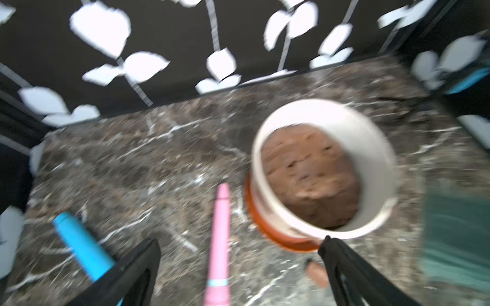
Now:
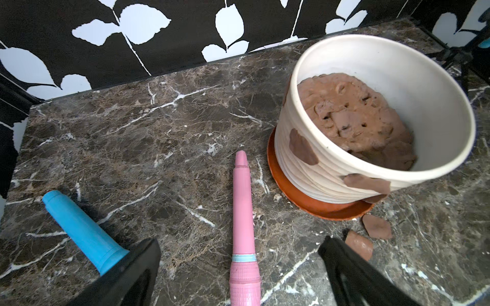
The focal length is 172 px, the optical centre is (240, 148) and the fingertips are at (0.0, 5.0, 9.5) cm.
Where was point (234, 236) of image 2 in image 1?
[210, 262]
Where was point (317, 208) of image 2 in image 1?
[283, 240]
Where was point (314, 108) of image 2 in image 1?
[280, 157]
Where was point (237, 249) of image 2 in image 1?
[211, 274]
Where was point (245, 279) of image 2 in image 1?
[215, 301]
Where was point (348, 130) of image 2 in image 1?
[307, 179]
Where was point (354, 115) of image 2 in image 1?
[314, 165]
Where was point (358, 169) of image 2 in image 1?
[295, 227]
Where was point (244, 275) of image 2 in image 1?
[215, 298]
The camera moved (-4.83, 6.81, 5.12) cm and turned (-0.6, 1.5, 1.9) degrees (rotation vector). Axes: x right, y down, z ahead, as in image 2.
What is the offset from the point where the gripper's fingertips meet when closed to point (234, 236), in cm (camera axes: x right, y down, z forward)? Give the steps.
Match in image 1: (210, 262)
Lens distortion: small
With the camera's turn undone = (210, 262) rotated by (0.6, -1.5, -1.9) degrees = (209, 261)
Shift in x = 209 - 234 = -25 px
Pixels from centre = 209 - 240 = -31 px
Depth = (focal length * move right - pixels from centre * move ahead) / shift = (172 * (-4.83) - (-31) * 5.12) / (-25) = (-830.76 - (-158.72)) / (-25) = -672.04 / (-25) = 26.9 cm
Right of the camera ~ -1.0 cm
Down from the camera ~ 12.9 cm
From the fingertips = (right, down, depth) - fingertips = (-1.0, 12.9, 26.9) - (0.0, 5.0, 9.5) = (-1.0, 7.9, 17.4) cm
Would closing now pinch that exact spot? no
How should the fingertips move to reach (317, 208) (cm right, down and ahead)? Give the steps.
Match in image 1: (283, 240)
Lens distortion: small
With the camera's turn undone = (283, 240) rotated by (0.6, -1.5, -1.9) degrees = (281, 236)
Shift in x = 281 - 317 = -36 px
Pixels from centre = 281 - 240 = 41 px
Depth = (focal length * move right - pixels from centre * move ahead) / shift = (172 * (-4.83) - 41 * 5.12) / (-36) = (-830.76 - 209.92) / (-36) = -1040.68 / (-36) = 28.9 cm
Right of the camera ~ 12.9 cm
Down from the camera ~ 9.6 cm
From the fingertips = (right, down, depth) - fingertips = (12.9, 9.6, 28.9) - (0.0, 5.0, 9.5) = (12.9, 4.6, 19.4) cm
Would closing now pinch that exact spot? no
